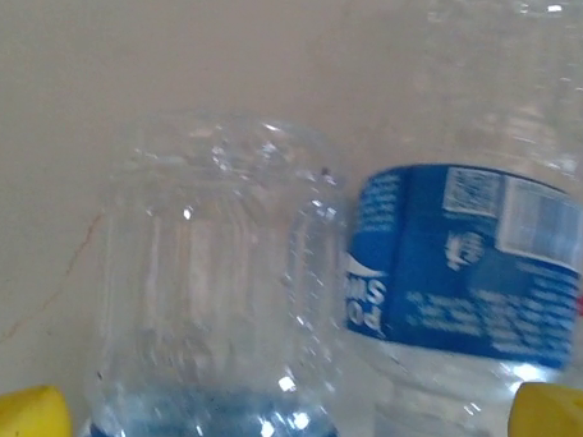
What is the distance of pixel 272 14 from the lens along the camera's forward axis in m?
0.18

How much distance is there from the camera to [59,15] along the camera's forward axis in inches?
6.24

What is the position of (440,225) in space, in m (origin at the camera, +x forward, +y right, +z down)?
(0.123, 0.036, 0.002)

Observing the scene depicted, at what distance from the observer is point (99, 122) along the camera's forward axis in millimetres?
158

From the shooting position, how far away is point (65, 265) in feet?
0.50

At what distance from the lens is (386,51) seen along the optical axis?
18.7 cm

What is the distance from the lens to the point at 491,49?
0.14 m

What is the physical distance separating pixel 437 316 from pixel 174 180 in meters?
0.07

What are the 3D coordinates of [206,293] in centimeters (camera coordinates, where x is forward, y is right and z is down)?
(10.4, -1.8, 1.5)

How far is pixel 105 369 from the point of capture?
106 millimetres

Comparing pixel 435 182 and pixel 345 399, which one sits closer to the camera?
pixel 435 182

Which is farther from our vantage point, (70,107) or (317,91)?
(317,91)

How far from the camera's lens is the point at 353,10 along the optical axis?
7.29 inches

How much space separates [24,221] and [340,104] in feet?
0.36

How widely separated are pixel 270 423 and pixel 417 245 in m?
0.06

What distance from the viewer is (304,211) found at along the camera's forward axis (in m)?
0.11

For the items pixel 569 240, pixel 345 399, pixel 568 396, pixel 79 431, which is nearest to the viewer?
pixel 568 396

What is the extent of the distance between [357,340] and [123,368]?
0.209 feet

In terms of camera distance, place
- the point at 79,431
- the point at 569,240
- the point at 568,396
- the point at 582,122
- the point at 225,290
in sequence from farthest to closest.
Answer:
the point at 582,122
the point at 79,431
the point at 569,240
the point at 225,290
the point at 568,396

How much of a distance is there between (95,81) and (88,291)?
0.220 ft

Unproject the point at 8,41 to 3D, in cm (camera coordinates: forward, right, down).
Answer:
(15.4, -8.8, -5.5)

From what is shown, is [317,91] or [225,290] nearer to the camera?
[225,290]

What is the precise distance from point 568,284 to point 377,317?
47mm
